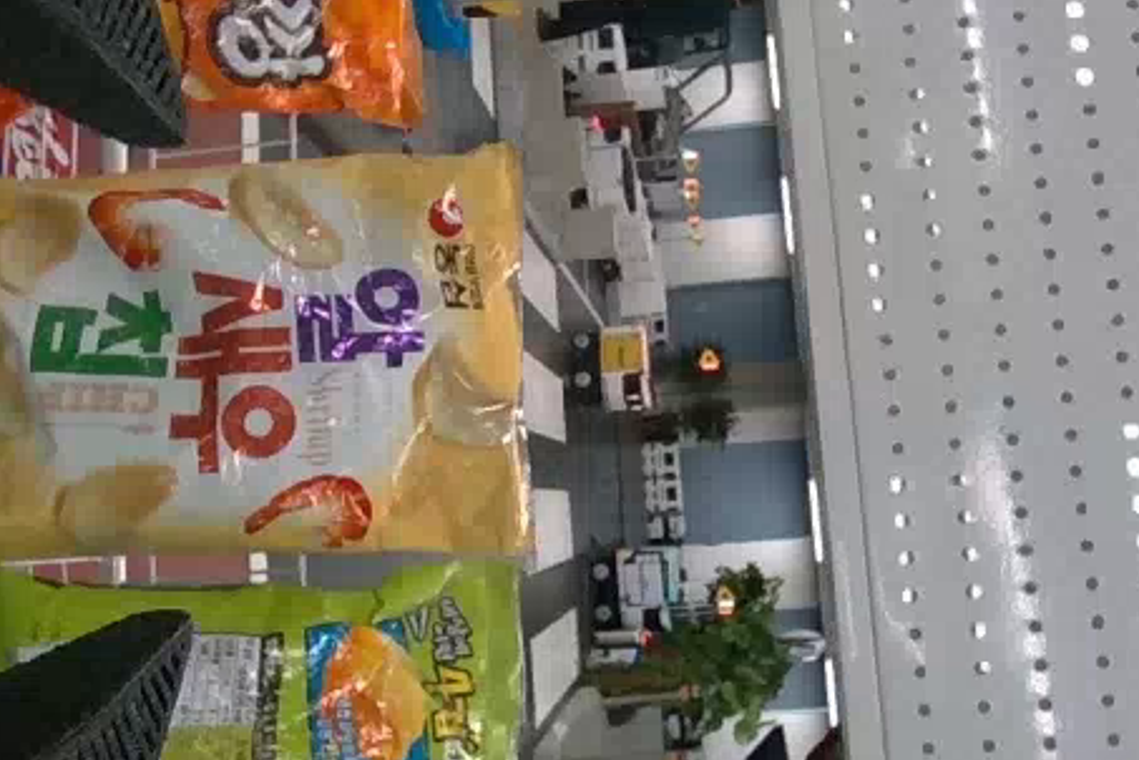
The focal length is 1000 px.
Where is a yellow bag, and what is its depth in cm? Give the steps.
Position in the image: (225, 356)
Edge pixels: (237, 167), (241, 550)
Size in the image = sqrt((241 - 237)**2 + (550 - 167)**2) = 383 px
Actual size ~ 16.0 cm
Distance from the camera = focal length * actual size / size in the image = 1000 * 16.0 / 383 = 41.8 cm
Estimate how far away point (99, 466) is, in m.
0.381
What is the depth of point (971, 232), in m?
0.440
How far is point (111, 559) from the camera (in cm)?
41.7
